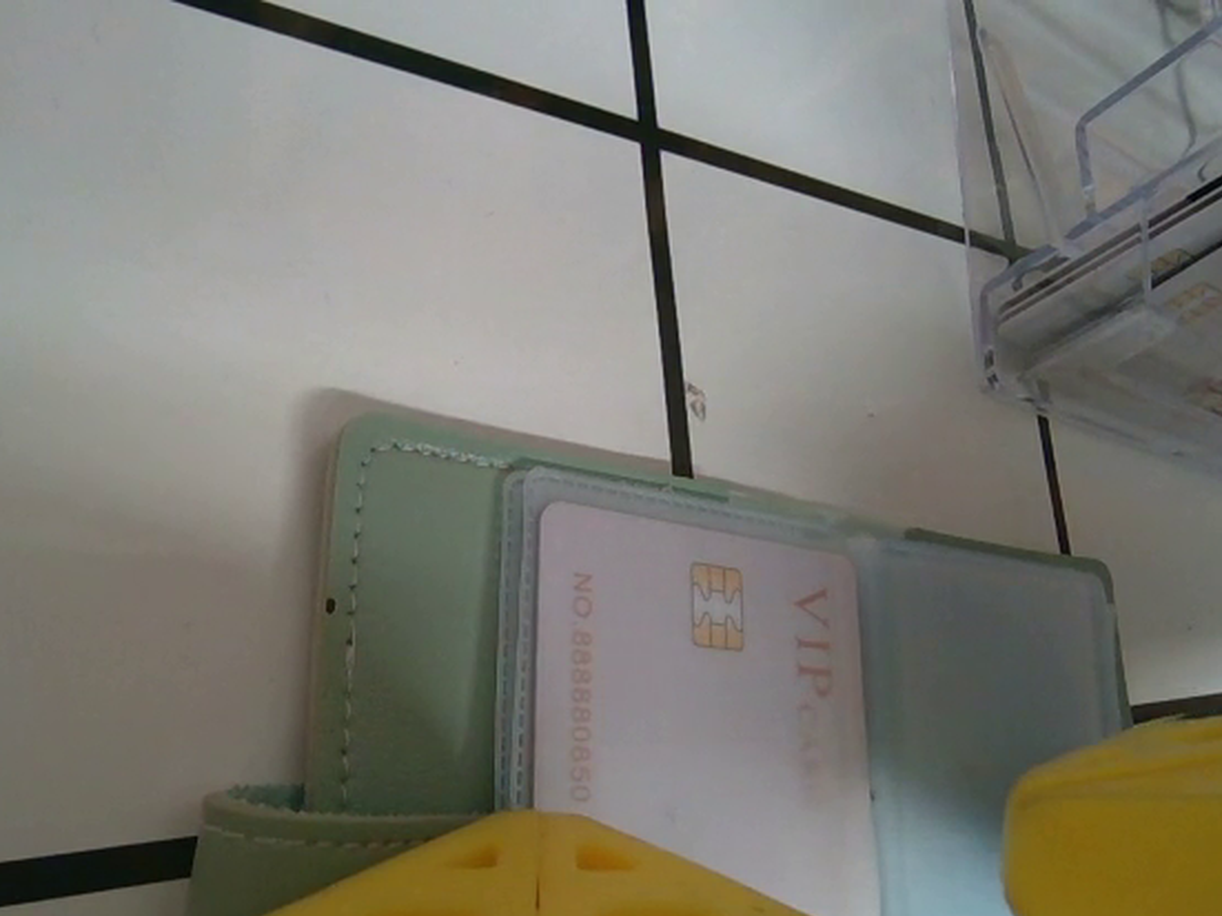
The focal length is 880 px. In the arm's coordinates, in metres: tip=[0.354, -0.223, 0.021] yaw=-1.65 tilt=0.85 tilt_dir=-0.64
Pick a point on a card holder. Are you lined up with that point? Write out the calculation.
Card holder: at (409, 644)
Going straight down, the gripper lands at: (483, 845)
Gap right in the image ≈ -0.011 m
Gap up in the image ≈ 0.023 m
Image right, in the arm's axes = (cos(yaw), sin(yaw)) = (cos(-1.65), sin(-1.65)) = (-0.079, -0.997)
Image up, in the arm's axes = (-sin(yaw), cos(yaw)) = (0.997, -0.079)
Move = gap right * image right + gap up * image up = -0.011 * (-0.079, -0.997) + 0.023 * (0.997, -0.079) = (0.024, 0.009) m
Goal = tip + move = (0.354, -0.223) + (0.024, 0.009) = (0.378, -0.214) m
Length of the move = sqrt(0.024^2 + 0.009^2) = 0.026 m
Lined up (within 0.02 m)? 0.026 >= 0.02, so no
